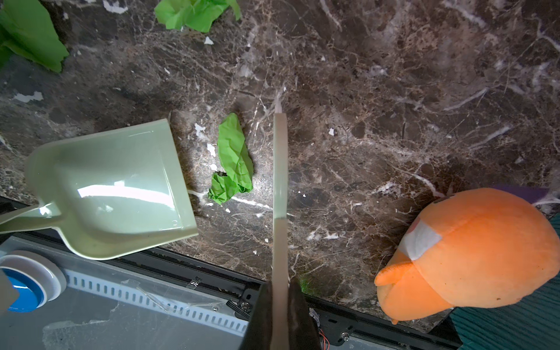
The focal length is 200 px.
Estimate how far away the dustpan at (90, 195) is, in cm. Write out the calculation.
Real size ≈ 12.1 cm
Opposite edges: (79, 137), (104, 259)
Apparent size = √((104 − 79)² + (259 − 137)²) = 125 px
Distance from the camera = focal length × real size / apparent size = 200 × 12.1 / 125 = 19.4 cm
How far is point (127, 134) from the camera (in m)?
0.195
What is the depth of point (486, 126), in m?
0.214
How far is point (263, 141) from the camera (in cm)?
22.4
